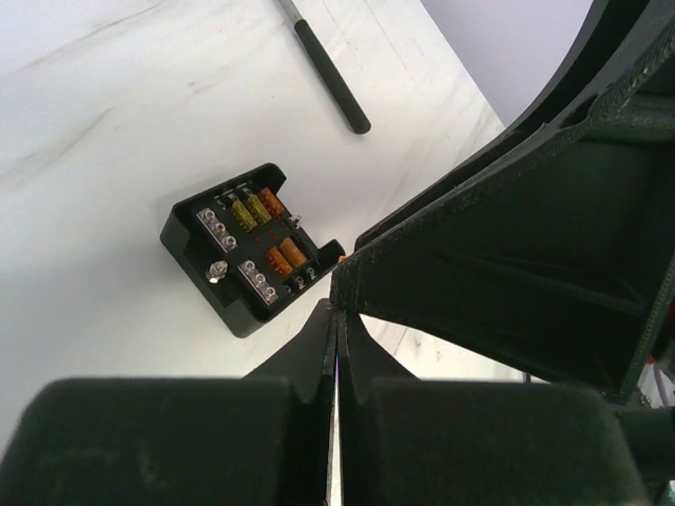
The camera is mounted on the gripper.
1. For a two-finger grasp, how wide is the black fuse box?
0.080 m
2. What's the range from the camera to the black fuse box?
0.253 m
